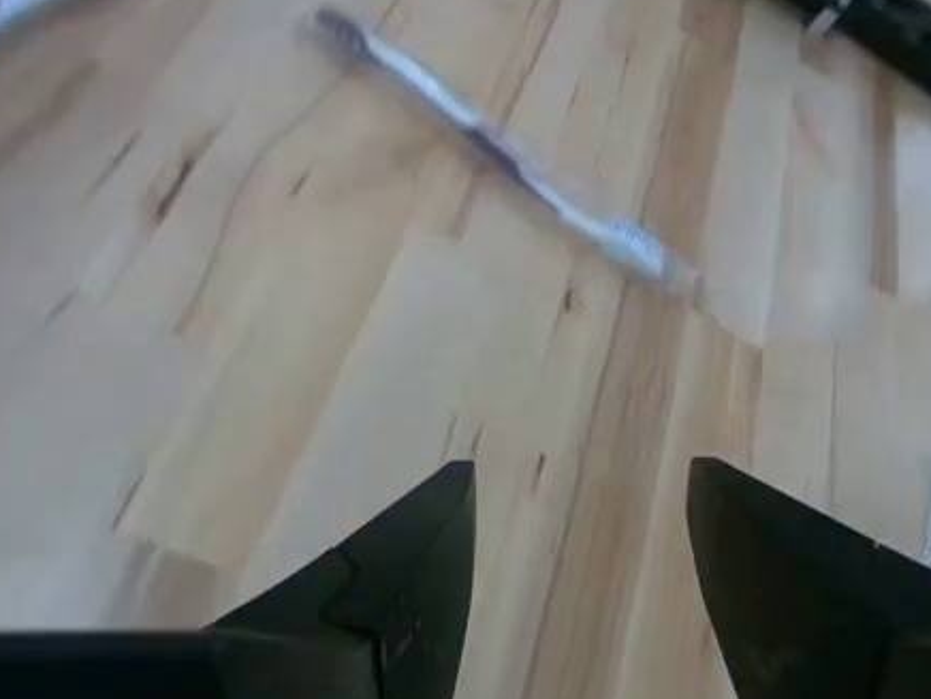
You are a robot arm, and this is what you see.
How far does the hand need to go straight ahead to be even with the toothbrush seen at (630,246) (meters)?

0.220 m from the fingertips.

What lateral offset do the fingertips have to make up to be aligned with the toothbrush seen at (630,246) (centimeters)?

3.6 cm to the right or so.

